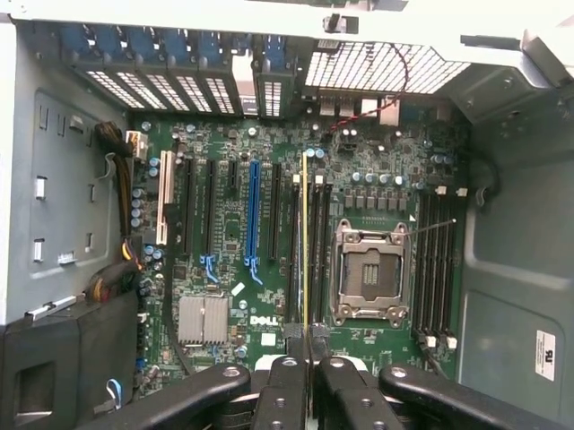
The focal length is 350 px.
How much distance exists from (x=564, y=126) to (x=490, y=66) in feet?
0.234

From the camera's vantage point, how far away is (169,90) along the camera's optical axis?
0.880ft

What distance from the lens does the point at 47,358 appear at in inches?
8.04

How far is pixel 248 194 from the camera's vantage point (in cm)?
32.9

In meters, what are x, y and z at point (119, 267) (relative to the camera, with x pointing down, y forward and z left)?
(0.037, 0.272, 0.129)

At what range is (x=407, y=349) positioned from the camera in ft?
1.132

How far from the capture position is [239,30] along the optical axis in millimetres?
187

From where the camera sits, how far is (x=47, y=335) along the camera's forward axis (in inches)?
8.01

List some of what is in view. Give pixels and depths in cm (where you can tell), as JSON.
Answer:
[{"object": "ram", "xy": [306, 241]}, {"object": "empty processor socket", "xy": [371, 274], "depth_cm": 34.0}, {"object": "motherboard", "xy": [224, 269], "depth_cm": 33.6}]

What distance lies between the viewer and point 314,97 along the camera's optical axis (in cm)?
31.3

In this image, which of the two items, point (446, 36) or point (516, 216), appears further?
point (516, 216)

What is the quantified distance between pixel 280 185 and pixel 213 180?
6.2cm

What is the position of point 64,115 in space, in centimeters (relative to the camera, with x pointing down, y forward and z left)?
(-7.0, 23.2, 14.7)

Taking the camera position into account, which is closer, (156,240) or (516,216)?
(516,216)

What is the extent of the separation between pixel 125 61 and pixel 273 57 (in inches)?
3.77

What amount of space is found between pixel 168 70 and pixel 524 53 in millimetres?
220

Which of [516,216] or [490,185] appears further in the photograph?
[490,185]

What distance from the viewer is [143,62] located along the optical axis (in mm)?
225
